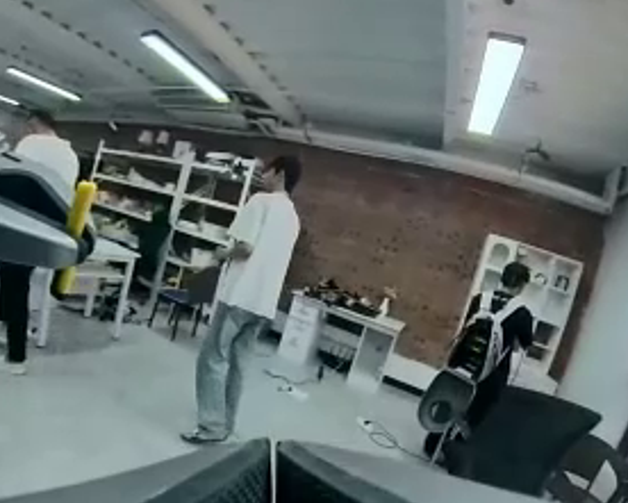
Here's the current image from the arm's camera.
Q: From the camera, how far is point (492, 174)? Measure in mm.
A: 3785
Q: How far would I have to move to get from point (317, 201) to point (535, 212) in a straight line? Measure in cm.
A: 278
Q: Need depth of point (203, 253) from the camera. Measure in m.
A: 4.52
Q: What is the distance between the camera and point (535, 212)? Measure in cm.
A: 388
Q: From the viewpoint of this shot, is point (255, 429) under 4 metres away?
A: Yep.
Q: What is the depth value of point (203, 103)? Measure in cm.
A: 466
